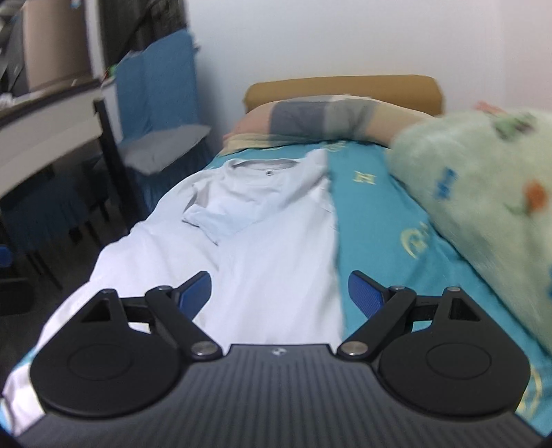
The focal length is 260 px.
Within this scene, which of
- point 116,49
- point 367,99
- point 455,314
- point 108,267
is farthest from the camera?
point 116,49

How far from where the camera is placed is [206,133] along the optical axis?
103.5cm

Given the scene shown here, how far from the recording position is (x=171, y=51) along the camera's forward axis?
94.4 cm

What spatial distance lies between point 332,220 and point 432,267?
0.16 meters

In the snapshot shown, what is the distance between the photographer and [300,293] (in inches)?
10.23

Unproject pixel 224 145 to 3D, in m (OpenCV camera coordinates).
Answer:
(-0.175, -0.218, 0.773)

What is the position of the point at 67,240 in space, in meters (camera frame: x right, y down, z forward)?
(-1.303, 0.158, 1.161)

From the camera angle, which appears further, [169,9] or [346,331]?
[169,9]

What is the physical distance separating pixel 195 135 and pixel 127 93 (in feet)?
2.27

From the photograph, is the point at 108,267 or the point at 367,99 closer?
the point at 108,267

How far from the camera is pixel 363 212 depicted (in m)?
0.41

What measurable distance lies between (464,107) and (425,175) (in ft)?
2.85

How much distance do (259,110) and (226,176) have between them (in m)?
0.33

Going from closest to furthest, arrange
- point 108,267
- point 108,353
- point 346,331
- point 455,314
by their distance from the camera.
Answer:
point 108,353
point 455,314
point 346,331
point 108,267

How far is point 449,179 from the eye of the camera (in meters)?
0.32

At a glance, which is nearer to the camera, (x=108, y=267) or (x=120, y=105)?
(x=108, y=267)

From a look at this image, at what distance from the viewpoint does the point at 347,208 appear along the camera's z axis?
429 mm

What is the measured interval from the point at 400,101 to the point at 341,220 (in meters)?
0.73

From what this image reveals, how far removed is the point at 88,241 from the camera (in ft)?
3.77

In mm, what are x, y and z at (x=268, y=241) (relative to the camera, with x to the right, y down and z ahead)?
(-16, 35, 342)

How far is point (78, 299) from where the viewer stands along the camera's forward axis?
0.958 feet

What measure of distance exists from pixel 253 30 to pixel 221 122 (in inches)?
20.16

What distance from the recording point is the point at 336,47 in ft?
3.02
